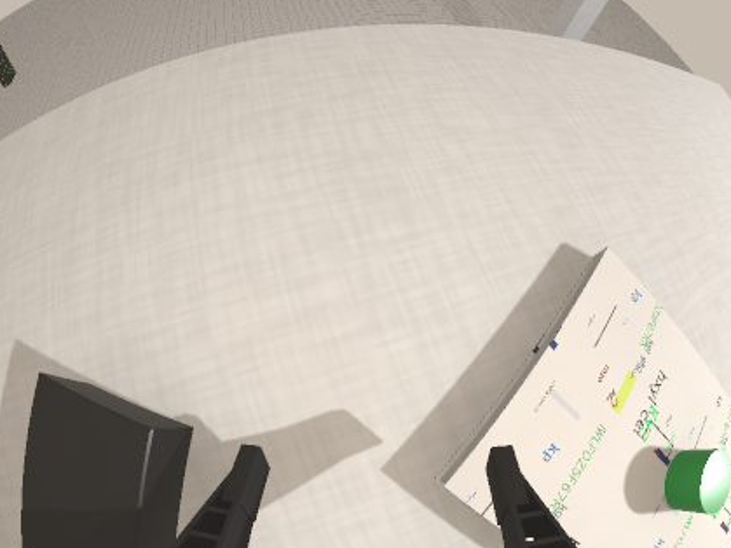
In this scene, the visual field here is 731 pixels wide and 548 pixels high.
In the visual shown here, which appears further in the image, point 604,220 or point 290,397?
point 604,220

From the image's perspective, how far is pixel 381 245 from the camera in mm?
165

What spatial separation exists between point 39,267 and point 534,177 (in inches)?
11.17

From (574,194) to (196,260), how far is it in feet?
0.685

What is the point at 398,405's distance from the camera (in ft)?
0.456

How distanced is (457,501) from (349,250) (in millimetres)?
118

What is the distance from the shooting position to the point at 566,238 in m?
0.178

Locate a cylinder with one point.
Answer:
[698,480]

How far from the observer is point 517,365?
149mm

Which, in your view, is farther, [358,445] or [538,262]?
[538,262]

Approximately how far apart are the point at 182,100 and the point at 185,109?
10 mm

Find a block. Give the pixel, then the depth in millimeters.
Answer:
[100, 487], 83 millimeters

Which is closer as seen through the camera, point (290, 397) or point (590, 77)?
point (290, 397)

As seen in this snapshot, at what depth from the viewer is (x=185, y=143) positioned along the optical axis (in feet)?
0.582

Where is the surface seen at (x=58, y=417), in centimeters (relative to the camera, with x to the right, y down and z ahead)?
(-10.9, 4.6, 8.9)

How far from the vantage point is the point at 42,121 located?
18.1cm

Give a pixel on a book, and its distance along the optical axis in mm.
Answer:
(618, 444), 123 mm

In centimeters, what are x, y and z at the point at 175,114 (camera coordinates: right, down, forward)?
(-11.6, -9.5, 18.5)

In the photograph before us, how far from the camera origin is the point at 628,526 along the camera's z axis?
10.7 centimetres

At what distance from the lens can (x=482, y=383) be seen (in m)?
0.145
